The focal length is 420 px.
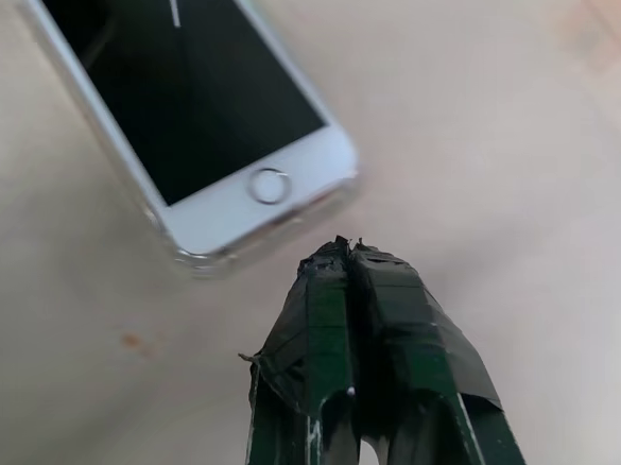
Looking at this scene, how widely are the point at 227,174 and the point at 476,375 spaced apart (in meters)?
0.078

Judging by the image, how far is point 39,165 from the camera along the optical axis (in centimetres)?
11.0

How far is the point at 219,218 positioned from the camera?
0.356 ft

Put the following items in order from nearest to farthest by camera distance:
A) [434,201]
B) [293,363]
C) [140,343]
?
[293,363] → [140,343] → [434,201]

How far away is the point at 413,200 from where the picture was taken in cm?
13.5

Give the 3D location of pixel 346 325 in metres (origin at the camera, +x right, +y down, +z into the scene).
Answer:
(0.006, 0.014, 0.065)

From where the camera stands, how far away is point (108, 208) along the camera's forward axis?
0.362ft

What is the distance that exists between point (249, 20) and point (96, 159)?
63 millimetres

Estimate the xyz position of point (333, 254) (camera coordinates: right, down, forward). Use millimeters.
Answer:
(5, 5, 91)

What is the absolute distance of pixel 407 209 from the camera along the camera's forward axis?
133mm

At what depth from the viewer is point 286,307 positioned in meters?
0.075

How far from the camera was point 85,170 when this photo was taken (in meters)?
0.112

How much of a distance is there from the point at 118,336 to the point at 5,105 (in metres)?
0.071

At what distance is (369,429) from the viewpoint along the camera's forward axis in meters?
0.066

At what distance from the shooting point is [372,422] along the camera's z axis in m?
0.066

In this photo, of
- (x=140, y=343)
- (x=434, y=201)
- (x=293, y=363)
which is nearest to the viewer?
(x=293, y=363)

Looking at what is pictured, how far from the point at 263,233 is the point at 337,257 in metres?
0.033

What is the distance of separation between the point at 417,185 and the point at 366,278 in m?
0.070

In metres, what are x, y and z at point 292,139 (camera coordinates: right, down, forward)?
(-0.005, -0.027, 0.121)

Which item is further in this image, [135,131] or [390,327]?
[135,131]

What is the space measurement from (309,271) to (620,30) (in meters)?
0.206

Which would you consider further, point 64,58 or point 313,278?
point 64,58

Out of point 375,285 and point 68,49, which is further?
point 68,49
